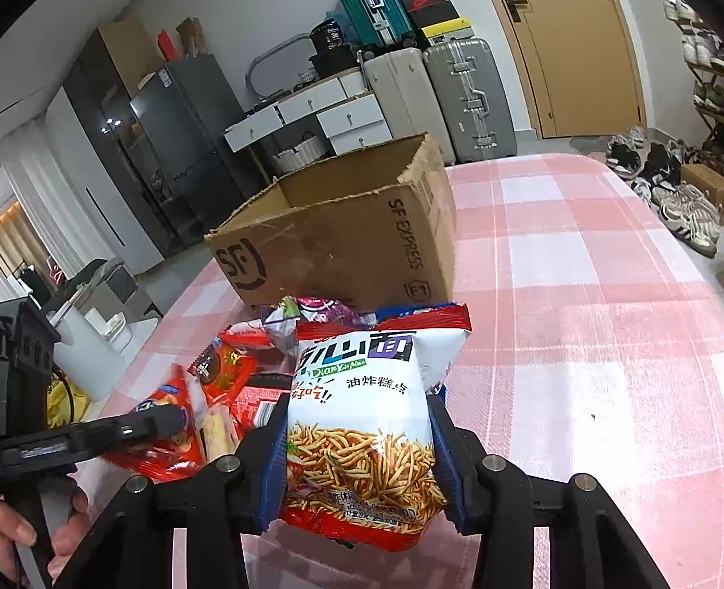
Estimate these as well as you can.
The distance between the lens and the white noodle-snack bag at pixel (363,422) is 0.08 m.
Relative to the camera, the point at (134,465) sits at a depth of 0.14 m.
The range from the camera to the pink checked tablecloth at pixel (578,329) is 0.18 m.
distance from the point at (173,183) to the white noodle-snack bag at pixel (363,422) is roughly 2.71 m
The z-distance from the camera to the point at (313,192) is 0.38 m.
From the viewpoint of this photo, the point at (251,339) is 0.25 m away.
